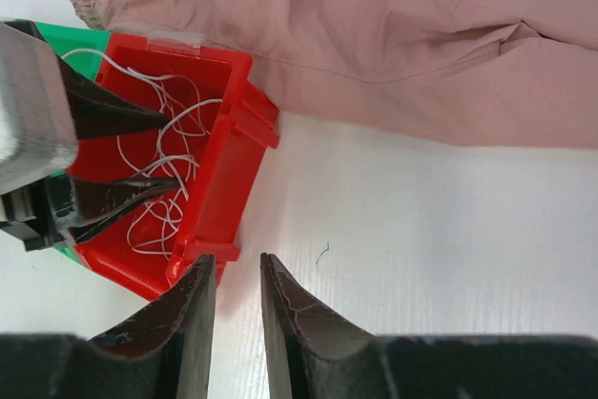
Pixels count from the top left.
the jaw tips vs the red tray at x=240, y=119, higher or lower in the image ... lower
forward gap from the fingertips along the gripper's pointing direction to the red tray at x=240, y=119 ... 12 cm
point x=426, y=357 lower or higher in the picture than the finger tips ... lower
